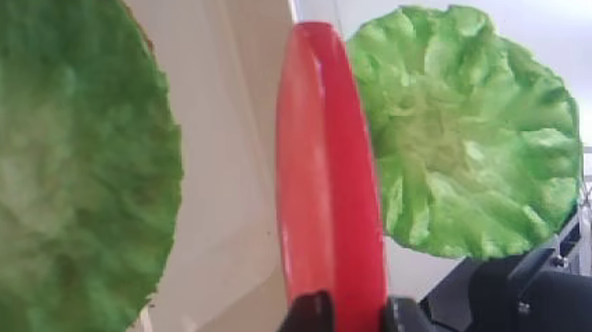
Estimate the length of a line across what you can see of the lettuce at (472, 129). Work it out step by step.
Actual size ≈ 11.3 cm
Endpoints: (448, 10), (499, 256)
Apparent size = √((499 - 448)² + (256 - 10)²) = 251 px
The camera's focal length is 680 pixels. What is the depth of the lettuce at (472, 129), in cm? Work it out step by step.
Distance from the camera = focal length × actual size / apparent size = 680 × 11.3 / 251 = 30.6 cm
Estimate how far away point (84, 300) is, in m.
0.20
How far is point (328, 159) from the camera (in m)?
0.11
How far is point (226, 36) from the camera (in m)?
0.26
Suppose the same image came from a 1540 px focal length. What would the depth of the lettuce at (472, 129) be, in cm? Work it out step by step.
Distance from the camera = focal length × actual size / apparent size = 1540 × 11.3 / 251 = 69.3 cm
